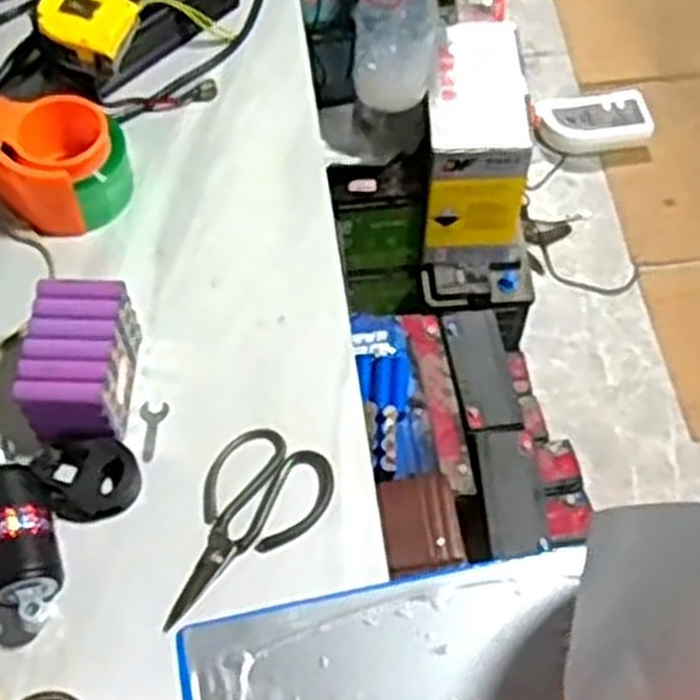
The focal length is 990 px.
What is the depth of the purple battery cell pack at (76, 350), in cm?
75.5
